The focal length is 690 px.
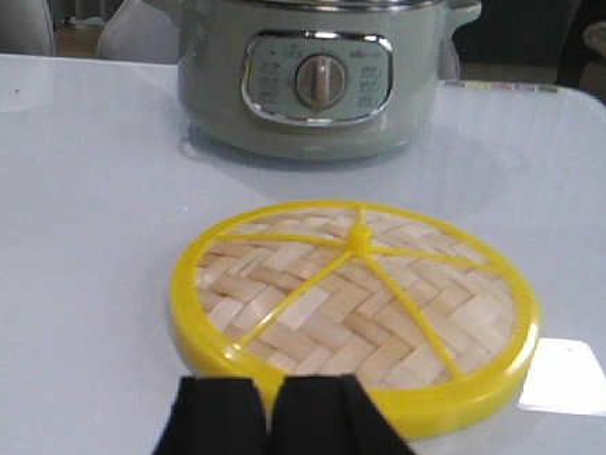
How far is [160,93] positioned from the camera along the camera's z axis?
29.85 inches

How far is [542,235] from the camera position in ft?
1.77

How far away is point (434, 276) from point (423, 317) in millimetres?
41

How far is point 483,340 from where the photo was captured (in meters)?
0.38

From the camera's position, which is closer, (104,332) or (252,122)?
(104,332)

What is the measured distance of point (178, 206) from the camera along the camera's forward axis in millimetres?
531

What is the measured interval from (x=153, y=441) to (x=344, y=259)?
5.93 inches

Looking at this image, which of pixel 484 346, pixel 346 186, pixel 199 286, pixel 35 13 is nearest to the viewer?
pixel 484 346

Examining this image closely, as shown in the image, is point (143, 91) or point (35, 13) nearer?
point (143, 91)

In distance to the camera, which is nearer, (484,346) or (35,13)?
(484,346)

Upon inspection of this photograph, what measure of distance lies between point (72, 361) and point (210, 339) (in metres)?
0.08

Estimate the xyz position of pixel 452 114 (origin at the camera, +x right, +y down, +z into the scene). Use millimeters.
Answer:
(163, -124, 771)

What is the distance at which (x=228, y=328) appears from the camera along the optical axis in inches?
14.40

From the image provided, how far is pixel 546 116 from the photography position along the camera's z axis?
0.79 m

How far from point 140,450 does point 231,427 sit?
24.3 cm

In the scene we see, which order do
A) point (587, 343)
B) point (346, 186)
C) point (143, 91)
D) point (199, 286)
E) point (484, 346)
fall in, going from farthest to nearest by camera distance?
1. point (143, 91)
2. point (346, 186)
3. point (587, 343)
4. point (199, 286)
5. point (484, 346)

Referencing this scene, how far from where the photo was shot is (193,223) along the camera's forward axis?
1.678 feet

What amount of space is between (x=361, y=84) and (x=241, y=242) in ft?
0.63

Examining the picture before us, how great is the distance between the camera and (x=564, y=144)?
0.71 m

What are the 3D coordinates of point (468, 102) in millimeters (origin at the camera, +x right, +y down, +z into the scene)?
(188, -142, 809)

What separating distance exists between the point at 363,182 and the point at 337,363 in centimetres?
27.5

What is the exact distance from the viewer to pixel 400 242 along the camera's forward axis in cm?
43.7

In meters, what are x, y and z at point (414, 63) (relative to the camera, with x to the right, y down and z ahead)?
(0.093, -0.136, 0.587)
